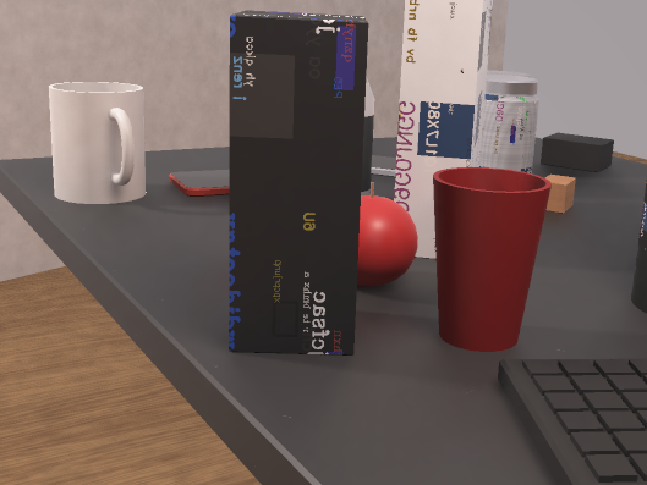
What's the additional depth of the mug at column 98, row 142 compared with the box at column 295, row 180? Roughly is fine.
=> Around 316 millimetres deeper.
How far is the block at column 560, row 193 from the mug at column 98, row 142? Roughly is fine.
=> They're about 418 millimetres apart.
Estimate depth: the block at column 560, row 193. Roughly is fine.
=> Somewhere near 812 millimetres.
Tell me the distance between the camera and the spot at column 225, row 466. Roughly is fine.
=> About 2099 millimetres from the camera.
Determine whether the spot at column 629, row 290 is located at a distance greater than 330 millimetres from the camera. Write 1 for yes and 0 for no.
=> 1
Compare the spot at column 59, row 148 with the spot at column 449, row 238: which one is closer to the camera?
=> The spot at column 449, row 238 is nearer.
